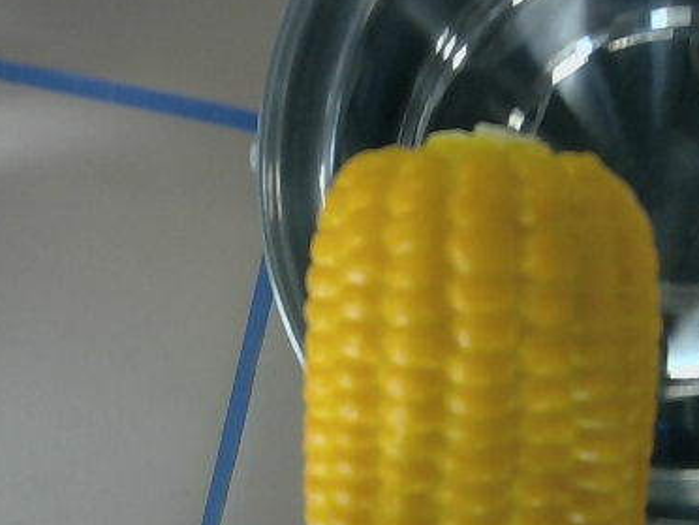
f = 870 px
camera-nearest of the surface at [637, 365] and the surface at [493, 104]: The surface at [637, 365]
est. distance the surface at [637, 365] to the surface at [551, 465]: 1.8 cm
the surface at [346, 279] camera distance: 10.9 cm
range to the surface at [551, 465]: 10.5 cm
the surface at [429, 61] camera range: 32.1 cm
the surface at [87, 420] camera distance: 42.5 cm
